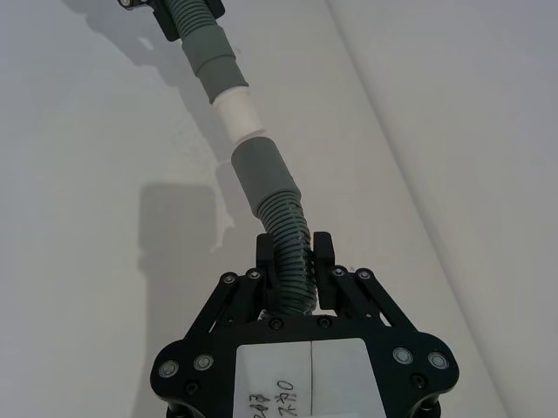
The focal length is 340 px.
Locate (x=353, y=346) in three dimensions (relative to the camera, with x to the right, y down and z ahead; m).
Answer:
(0.023, 0.043, 0.107)

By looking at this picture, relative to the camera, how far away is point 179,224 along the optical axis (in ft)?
0.72

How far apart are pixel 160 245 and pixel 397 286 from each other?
194mm

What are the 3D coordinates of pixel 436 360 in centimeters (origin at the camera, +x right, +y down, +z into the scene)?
(4.7, 4.6, 10.3)

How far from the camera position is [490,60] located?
34.6 cm

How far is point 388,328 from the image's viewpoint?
0.11 m

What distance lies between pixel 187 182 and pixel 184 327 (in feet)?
0.31

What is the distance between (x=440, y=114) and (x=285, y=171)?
0.978 feet

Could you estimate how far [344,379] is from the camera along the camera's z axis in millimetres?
97

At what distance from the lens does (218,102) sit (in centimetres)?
17.7

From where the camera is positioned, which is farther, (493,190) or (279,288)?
(493,190)

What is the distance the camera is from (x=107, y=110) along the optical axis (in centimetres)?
22.7

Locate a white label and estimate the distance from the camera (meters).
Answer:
[309,383], 0.096 meters

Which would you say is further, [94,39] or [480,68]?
[480,68]

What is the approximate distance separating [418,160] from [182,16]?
0.971 feet

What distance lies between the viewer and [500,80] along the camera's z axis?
1.117 feet

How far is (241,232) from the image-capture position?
9.39 inches

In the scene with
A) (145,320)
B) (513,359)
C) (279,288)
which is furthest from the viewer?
(513,359)
